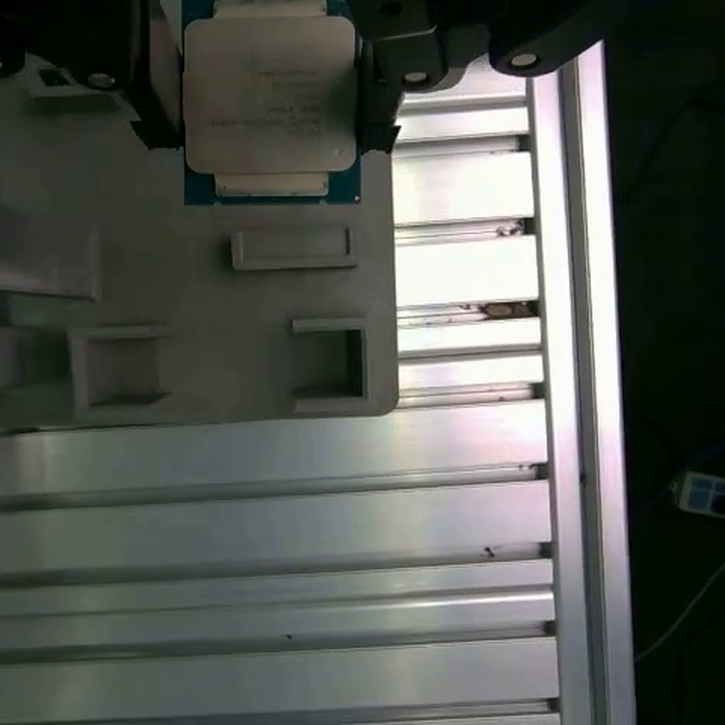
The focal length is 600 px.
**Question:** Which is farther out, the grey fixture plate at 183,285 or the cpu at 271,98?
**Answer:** the grey fixture plate

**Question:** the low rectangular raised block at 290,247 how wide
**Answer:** 0.8 inches

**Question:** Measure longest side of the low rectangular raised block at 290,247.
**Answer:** 2.1 inches

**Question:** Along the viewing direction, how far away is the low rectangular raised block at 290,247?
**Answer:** 10.7 inches

